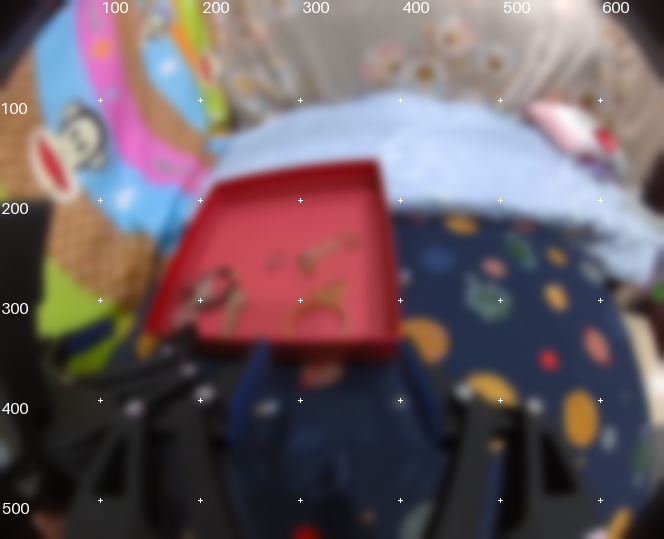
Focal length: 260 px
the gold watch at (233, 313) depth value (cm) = 25.1
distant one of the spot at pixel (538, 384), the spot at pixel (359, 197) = spot at pixel (359, 197)
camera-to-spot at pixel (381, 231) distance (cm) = 29.0
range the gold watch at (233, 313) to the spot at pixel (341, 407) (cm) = 14.6
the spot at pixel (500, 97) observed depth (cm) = 69.9
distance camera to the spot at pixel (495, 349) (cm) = 19.1
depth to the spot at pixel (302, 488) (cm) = 13.6
